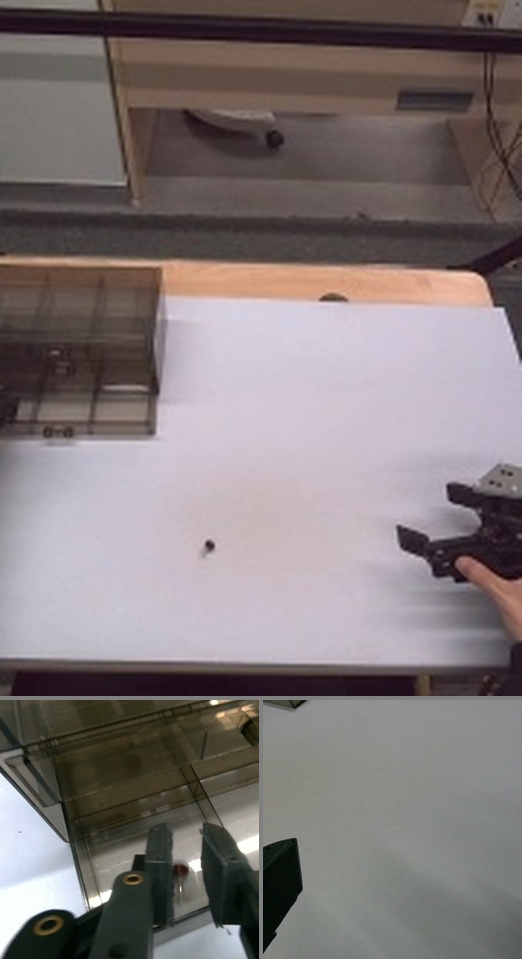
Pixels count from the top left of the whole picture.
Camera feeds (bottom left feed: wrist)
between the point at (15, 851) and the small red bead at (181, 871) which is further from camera point at (15, 851)
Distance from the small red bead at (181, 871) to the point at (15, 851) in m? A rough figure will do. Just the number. 0.10
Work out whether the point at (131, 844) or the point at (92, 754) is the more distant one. point at (131, 844)
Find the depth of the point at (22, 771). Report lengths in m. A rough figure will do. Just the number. 0.09
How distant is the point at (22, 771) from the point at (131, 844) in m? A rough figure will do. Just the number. 0.07
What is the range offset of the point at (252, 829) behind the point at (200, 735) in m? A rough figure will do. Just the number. 0.03
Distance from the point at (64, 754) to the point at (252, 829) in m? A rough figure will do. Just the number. 0.11
